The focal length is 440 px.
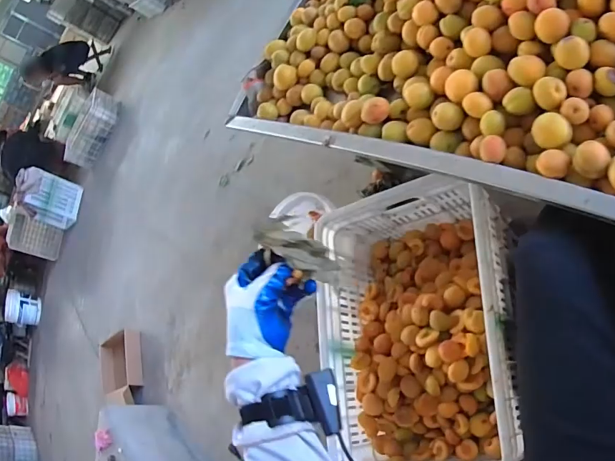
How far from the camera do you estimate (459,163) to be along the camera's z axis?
1.677ft

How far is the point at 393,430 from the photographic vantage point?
798 millimetres

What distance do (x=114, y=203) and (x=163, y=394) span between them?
1296mm

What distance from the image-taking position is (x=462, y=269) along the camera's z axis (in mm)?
796

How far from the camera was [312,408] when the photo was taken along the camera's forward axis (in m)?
0.433

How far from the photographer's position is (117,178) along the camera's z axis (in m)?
2.539

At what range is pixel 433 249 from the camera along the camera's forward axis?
2.956 feet

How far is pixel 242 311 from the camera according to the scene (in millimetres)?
468

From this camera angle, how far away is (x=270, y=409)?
0.415 m

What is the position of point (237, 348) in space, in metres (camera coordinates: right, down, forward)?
(-0.078, 0.120, 0.451)

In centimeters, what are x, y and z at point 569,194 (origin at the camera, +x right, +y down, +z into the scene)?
(27.6, -4.4, 40.9)

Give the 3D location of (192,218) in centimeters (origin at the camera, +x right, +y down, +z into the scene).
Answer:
(-48.3, -5.7, 178.3)

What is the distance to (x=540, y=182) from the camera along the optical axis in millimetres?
432
